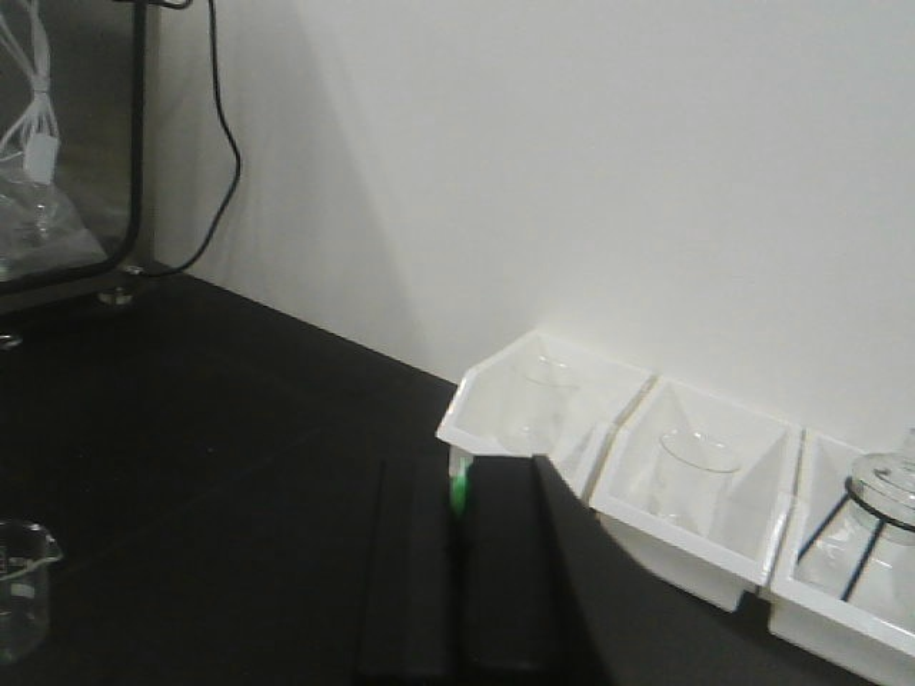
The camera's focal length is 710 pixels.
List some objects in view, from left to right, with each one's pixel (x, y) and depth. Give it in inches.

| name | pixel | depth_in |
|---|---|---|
| glass beaker | [27, 549] | 18.3 |
| clear plastic bag | [42, 230] | 34.1 |
| green object | [459, 483] | 4.4 |
| glass beaker | [542, 386] | 32.4 |
| white plastic tray | [606, 390] | 32.8 |
| glass beaker | [694, 470] | 25.9 |
| white plastic tray | [737, 556] | 23.4 |
| white plastic tray | [871, 635] | 21.7 |

